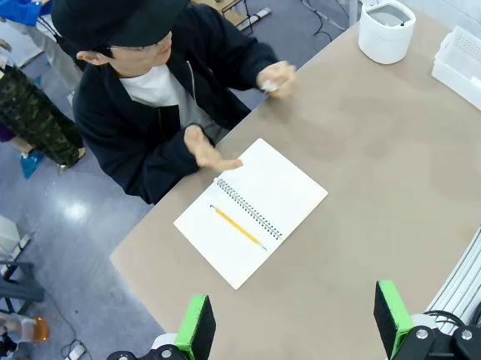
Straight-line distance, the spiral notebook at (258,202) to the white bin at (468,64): 75 centimeters.
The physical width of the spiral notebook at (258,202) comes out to 28 centimeters.
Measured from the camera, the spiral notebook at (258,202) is 64 centimeters away.
